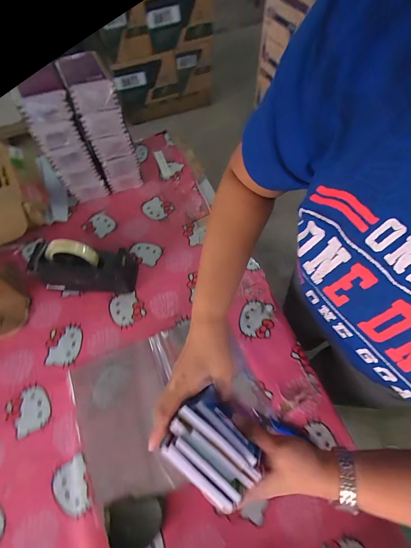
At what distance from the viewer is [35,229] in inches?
27.71

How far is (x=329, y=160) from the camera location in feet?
0.681

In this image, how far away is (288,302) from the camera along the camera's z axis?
2.306 ft

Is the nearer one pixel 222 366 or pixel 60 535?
pixel 222 366

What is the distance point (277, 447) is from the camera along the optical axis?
0.985ft

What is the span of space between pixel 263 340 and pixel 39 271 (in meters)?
0.478

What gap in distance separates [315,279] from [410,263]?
8.5 cm

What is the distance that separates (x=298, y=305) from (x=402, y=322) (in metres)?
0.484

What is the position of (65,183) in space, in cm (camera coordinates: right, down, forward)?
(-34.9, -22.7, 68.6)

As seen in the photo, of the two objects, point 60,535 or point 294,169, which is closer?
point 294,169

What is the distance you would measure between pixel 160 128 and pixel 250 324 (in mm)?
2036

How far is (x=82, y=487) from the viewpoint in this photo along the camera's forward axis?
1.472ft

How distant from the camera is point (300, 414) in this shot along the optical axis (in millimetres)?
501

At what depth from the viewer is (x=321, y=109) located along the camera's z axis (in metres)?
0.192

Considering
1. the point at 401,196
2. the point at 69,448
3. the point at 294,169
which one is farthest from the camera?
the point at 69,448

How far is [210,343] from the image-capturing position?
0.339 m

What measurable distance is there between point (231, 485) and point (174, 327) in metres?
0.335

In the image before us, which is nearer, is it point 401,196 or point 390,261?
point 401,196

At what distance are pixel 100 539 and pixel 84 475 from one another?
9.0 centimetres

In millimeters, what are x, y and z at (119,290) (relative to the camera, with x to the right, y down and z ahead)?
(-189, 36, 609)

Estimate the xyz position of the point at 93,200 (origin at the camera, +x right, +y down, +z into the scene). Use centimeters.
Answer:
(-30.6, -20.1, 75.0)

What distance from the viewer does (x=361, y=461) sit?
30.7 cm

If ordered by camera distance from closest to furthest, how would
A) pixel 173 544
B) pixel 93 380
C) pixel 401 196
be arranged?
pixel 401 196
pixel 173 544
pixel 93 380
